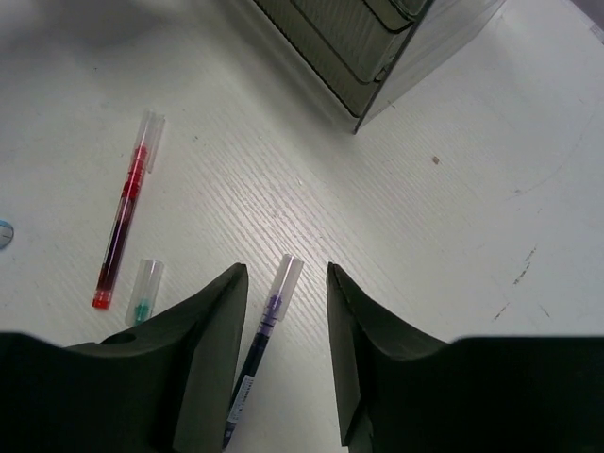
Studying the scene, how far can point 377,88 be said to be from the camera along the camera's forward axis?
0.25m

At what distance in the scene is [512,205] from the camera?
0.30 m

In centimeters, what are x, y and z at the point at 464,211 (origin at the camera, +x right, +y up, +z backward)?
(12.7, 1.6, -28.9)

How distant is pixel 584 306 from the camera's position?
286 millimetres

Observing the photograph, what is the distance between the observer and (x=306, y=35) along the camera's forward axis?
275 millimetres

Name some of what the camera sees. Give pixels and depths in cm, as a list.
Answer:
- red pen [123, 222]: 24.8 cm

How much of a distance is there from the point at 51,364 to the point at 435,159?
297mm

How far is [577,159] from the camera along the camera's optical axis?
12.31 inches

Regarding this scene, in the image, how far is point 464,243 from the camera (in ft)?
0.93

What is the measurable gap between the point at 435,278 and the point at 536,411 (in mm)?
257

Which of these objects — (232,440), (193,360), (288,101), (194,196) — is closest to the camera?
(193,360)

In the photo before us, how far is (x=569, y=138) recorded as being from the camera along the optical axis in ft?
1.04

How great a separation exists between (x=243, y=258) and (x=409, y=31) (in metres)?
0.17

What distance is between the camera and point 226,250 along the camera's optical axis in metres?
0.26

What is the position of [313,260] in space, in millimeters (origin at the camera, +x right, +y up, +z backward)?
(8, -20, -265)

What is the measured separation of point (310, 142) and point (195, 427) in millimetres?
232

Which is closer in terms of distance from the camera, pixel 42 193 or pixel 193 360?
pixel 193 360

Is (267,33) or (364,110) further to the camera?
(267,33)
